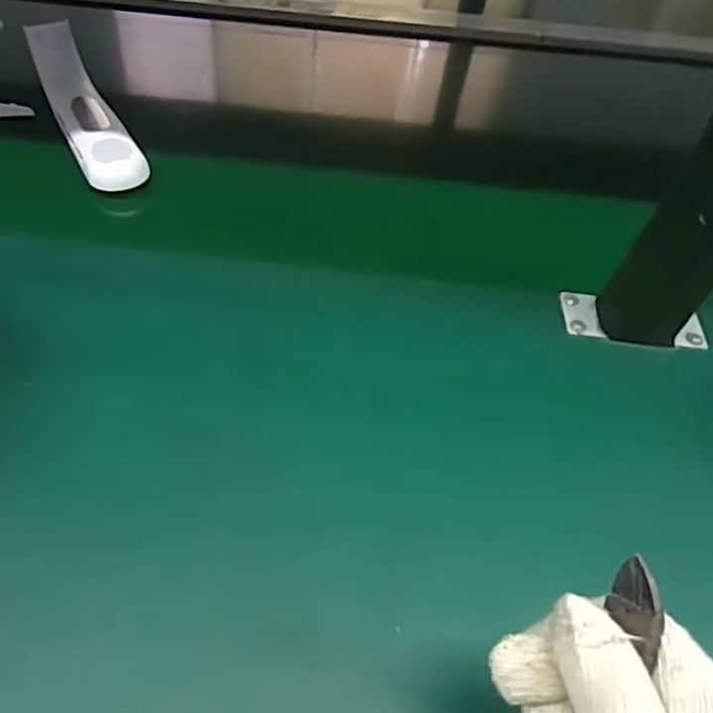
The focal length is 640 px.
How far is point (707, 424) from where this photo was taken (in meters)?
0.44

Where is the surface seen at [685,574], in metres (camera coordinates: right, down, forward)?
(0.196, 0.130, 0.408)

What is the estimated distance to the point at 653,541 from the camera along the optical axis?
16.72 inches

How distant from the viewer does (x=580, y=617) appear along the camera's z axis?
245 mm

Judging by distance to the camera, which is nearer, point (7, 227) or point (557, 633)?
point (557, 633)

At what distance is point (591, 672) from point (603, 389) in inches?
9.76

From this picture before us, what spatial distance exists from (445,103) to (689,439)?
1.01 m

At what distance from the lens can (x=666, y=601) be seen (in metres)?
0.41

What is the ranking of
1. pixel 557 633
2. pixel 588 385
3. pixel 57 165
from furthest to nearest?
pixel 57 165
pixel 588 385
pixel 557 633

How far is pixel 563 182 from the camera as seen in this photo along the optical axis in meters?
1.39

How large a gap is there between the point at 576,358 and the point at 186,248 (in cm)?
29.8

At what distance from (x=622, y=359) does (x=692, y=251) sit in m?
0.09

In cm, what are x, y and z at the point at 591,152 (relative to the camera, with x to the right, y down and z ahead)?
(49.2, -43.4, 138.3)

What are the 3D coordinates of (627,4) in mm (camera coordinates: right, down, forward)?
(880, -1156, 2136)

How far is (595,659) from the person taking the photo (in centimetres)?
24.1

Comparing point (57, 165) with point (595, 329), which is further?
point (57, 165)

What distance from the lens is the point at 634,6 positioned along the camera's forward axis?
214.0 centimetres

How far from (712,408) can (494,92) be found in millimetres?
2452

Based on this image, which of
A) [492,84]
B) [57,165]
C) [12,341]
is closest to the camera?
[12,341]

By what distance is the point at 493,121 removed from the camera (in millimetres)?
2612

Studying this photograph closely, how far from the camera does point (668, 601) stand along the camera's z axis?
41.0cm

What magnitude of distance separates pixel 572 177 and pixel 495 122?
132.3cm

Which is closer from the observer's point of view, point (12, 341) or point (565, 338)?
point (12, 341)
